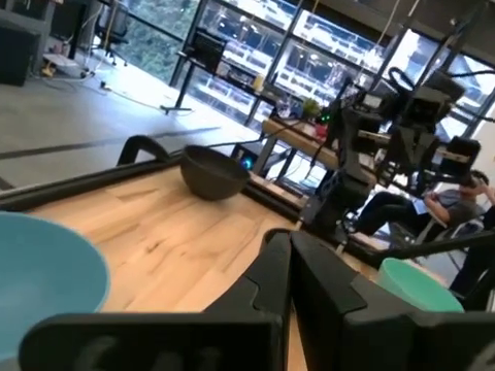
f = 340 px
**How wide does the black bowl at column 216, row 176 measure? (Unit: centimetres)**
about 13.1 centimetres

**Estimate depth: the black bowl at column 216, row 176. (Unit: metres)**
about 0.630 metres

